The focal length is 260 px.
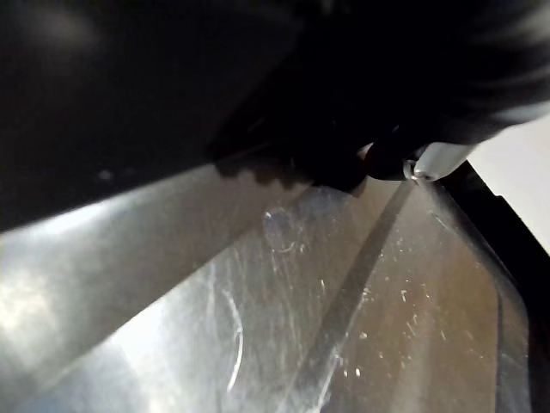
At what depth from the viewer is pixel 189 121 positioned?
0.201ft

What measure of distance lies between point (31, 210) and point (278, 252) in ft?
0.186

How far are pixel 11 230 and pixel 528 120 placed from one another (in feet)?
0.366

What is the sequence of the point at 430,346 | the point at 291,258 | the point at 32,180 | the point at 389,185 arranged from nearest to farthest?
the point at 32,180
the point at 291,258
the point at 430,346
the point at 389,185

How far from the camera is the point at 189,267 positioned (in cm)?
6.2

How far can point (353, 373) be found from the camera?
2.97 inches

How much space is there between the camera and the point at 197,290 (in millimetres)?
60

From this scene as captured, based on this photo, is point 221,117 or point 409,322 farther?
point 409,322

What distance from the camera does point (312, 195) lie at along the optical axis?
0.308ft

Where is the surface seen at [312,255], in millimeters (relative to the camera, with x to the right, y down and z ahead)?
(10, 14, 84)

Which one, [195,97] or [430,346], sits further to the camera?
[430,346]

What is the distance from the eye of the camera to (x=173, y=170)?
0.225 feet

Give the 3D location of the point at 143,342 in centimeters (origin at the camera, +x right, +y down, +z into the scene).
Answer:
(-2.8, 2.6, 5.3)

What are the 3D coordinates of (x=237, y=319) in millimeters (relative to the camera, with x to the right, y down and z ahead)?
(-11, 26, 63)

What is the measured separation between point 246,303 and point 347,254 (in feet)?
0.143

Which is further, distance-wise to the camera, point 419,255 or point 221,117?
point 419,255

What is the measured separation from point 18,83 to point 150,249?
3.6 centimetres

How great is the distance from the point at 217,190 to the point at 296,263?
0.032 m

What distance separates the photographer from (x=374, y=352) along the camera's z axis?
0.083 meters

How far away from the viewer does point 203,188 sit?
7.2 centimetres

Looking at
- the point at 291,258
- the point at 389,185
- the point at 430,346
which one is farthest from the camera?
the point at 389,185

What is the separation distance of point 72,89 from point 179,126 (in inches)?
0.80

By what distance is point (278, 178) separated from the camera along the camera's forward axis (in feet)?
0.292
